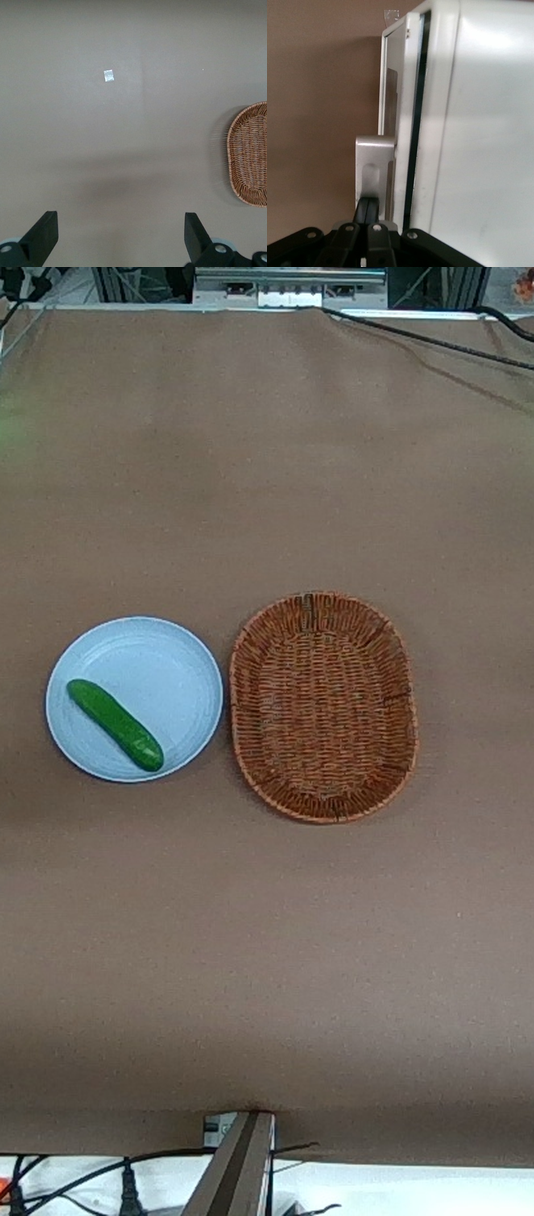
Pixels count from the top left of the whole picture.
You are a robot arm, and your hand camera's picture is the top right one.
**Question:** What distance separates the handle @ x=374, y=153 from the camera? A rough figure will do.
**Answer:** around 0.14 metres

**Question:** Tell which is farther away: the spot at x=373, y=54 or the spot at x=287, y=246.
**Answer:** the spot at x=373, y=54

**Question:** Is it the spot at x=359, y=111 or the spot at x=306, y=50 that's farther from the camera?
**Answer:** the spot at x=359, y=111

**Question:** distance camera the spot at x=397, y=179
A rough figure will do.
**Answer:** around 0.14 metres

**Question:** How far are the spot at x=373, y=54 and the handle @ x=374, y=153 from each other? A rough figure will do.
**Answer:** around 0.20 metres

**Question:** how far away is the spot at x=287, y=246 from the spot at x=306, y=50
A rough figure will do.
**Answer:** around 0.26 metres

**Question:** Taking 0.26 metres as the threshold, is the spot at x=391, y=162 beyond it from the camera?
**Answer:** no

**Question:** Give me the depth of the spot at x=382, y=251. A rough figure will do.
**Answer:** around 0.08 metres

